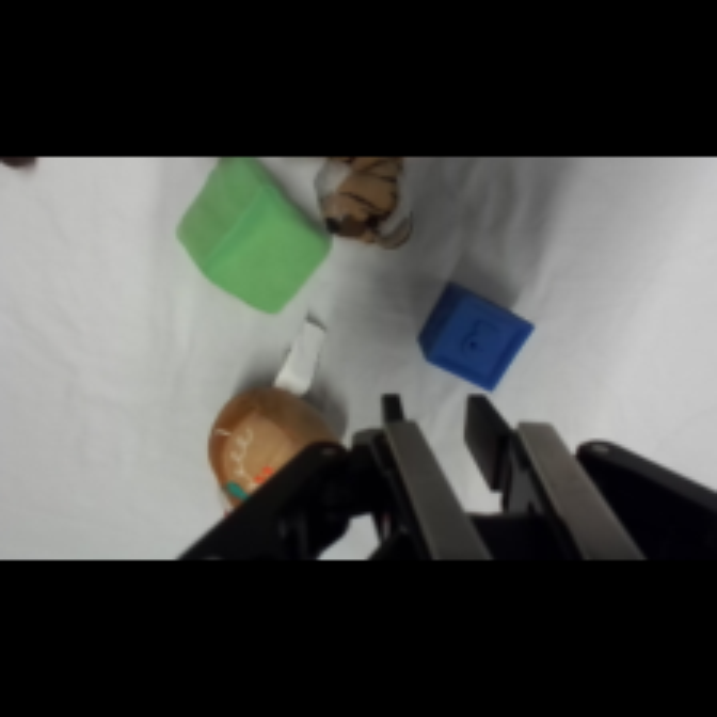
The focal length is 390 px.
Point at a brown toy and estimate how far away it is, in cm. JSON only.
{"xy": [363, 196], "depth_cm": 24.2}
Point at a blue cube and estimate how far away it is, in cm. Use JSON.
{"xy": [475, 337], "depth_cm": 26.0}
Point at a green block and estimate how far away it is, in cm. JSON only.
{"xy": [254, 235], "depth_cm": 25.2}
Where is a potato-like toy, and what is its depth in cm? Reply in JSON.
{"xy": [264, 440], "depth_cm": 26.6}
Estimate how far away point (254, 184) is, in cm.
25.2
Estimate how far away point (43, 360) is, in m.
0.334
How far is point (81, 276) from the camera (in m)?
0.310
